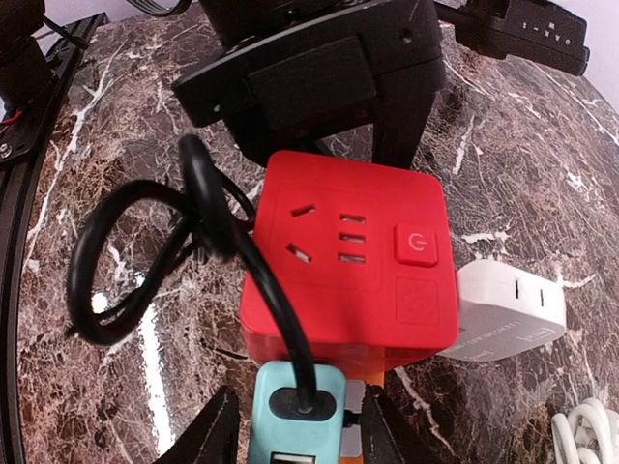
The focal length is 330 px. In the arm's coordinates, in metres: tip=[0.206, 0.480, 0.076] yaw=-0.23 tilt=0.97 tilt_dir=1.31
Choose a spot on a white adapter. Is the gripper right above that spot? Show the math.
White adapter: at (513, 309)
Spot straight below the gripper: (301, 401)
Error right in the picture ≈ 0.065 m
Error up in the picture ≈ 0.021 m
Picture right, in the arm's axes = (cos(yaw), sin(yaw)) = (cos(-0.23), sin(-0.23)) = (0.974, -0.228)
Picture up, in the arm's axes = (-sin(yaw), cos(yaw)) = (0.228, 0.974)
Move = error right × picture right + error up × picture up = 0.065 × (0.974, -0.228) + 0.021 × (0.228, 0.974) = (0.068, 0.006) m
Target = tip + move = (0.206, 0.480) + (0.068, 0.006) = (0.274, 0.486) m
Length of the move = √(0.068² + 0.006²) = 0.068 m
Lined up (within 0.02 m)? 0.068 ≥ 0.02, so no
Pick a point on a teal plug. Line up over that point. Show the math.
Teal plug: at (286, 435)
Spot straight below the gripper: (301, 401)
Error right in the picture ≈ -0.005 m
Error up in the picture ≈ -0.009 m
Picture right, in the arm's axes = (cos(yaw), sin(yaw)) = (cos(-0.23), sin(-0.23)) = (0.974, -0.228)
Picture up, in the arm's axes = (-sin(yaw), cos(yaw)) = (0.228, 0.974)
Move = error right × picture right + error up × picture up = -0.005 × (0.974, -0.228) + (-0.009) × (0.228, 0.974) = (-0.007, -0.008) m
Target = tip + move = (0.206, 0.480) + (-0.007, -0.008) = (0.199, 0.472) m
Length of the move = √((-0.007)² + (-0.008)²) = 0.011 m
Lined up already (within 0.02 m)? 0.011 < 0.02, so yes
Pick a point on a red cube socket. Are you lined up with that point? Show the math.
Red cube socket: at (351, 234)
Spot straight below the gripper: (301, 401)
Error right in the picture ≈ 0.012 m
Error up in the picture ≈ 0.042 m
Picture right, in the arm's axes = (cos(yaw), sin(yaw)) = (cos(-0.23), sin(-0.23)) = (0.974, -0.228)
Picture up, in the arm's axes = (-sin(yaw), cos(yaw)) = (0.228, 0.974)
Move = error right × picture right + error up × picture up = 0.012 × (0.974, -0.228) + 0.042 × (0.228, 0.974) = (0.021, 0.038) m
Target = tip + move = (0.206, 0.480) + (0.021, 0.038) = (0.227, 0.518) m
Length of the move = √(0.021² + 0.038²) = 0.043 m
Lined up (within 0.02 m)? 0.043 ≥ 0.02, so no
